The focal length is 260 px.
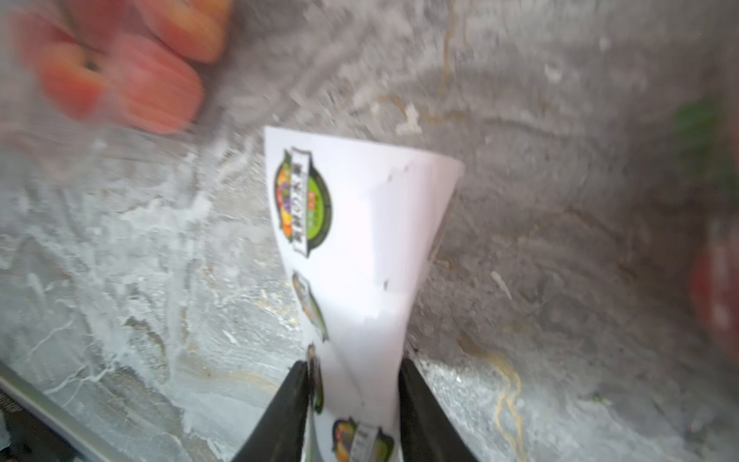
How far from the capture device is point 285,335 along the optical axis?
0.509 feet

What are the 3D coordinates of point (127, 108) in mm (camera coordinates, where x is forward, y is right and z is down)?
(143, -125, -61)

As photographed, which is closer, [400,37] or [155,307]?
[400,37]

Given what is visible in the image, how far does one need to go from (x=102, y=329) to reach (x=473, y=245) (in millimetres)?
277

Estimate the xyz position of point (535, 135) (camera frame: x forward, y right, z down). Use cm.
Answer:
(11.4, 8.0, -3.8)

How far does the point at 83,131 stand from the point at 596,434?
1.209ft

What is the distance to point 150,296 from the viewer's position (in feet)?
0.618

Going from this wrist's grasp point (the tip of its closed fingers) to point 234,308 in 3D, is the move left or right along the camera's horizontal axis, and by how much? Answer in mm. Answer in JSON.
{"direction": "left", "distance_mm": 77}

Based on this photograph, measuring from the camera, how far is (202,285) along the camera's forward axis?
0.569ft

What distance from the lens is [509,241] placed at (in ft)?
0.388

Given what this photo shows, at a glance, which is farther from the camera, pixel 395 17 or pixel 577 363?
pixel 395 17

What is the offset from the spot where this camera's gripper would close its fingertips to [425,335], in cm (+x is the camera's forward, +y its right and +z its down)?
(3.5, 3.5, 0.0)

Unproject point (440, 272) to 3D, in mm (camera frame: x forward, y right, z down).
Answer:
(127, 42, 21)

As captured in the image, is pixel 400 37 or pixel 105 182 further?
pixel 105 182

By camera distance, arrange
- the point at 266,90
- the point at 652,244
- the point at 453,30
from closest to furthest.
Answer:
the point at 652,244
the point at 453,30
the point at 266,90

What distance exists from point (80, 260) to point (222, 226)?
0.488ft

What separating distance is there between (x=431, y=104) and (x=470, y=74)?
0.020 m

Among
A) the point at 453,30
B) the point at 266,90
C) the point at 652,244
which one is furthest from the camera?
the point at 266,90

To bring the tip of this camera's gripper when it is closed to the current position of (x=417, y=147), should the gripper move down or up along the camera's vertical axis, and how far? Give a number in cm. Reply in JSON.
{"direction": "up", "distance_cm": 8.8}

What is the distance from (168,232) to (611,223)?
0.249m

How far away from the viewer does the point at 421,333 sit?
131 mm

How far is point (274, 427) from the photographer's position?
67mm

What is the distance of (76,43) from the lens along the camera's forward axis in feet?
0.460

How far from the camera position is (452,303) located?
126mm

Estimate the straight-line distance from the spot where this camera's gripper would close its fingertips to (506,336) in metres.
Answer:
0.074

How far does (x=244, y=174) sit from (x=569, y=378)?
7.61 inches

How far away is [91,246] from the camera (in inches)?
8.16
